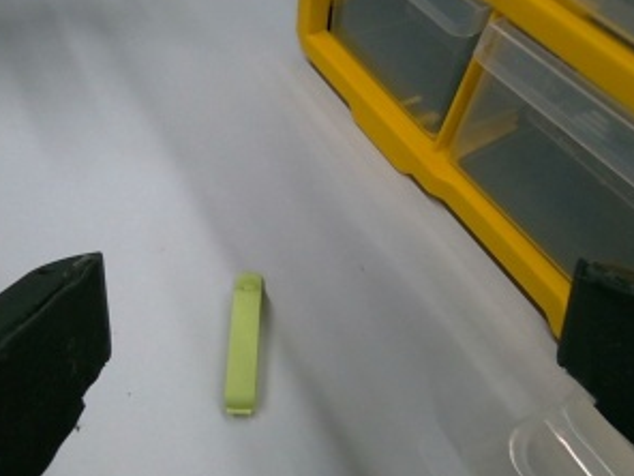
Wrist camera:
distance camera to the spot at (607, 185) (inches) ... 7
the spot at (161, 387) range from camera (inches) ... 8
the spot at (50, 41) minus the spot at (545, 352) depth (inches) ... 4
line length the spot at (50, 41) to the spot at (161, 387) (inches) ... 10
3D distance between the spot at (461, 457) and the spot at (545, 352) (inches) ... 3
